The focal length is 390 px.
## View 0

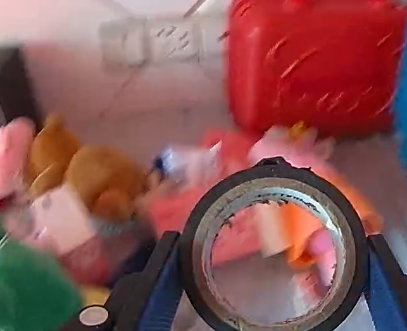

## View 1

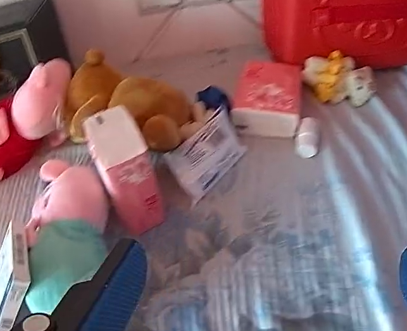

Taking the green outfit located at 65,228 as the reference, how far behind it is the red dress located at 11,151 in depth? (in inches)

The front-to-back separation from the green outfit located at 65,228 back to the red dress located at 11,151 is 4.8 inches.

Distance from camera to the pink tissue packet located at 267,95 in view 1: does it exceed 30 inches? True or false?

False

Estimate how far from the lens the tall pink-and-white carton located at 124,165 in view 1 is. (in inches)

The z-distance from the camera to the tall pink-and-white carton located at 124,165 in view 1 is 14.3 inches.

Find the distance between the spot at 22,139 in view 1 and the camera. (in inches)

The camera is separated from the spot at 22,139 in view 1 by 18.8 inches.

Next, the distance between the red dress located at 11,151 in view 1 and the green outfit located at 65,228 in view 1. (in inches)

The distance from the red dress located at 11,151 in view 1 to the green outfit located at 65,228 in view 1 is 7.5 inches.

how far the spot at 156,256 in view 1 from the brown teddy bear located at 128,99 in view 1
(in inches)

The brown teddy bear located at 128,99 in view 1 lies at a distance from the spot at 156,256 in view 1 of about 7.1 inches.

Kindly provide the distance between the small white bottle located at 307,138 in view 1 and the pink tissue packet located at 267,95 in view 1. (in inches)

The actual distance between the small white bottle located at 307,138 in view 1 and the pink tissue packet located at 267,95 in view 1 is close to 3.0 inches.

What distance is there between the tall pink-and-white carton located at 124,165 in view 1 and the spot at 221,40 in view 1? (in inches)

As the crow flies, the tall pink-and-white carton located at 124,165 in view 1 to the spot at 221,40 in view 1 is 15.2 inches.

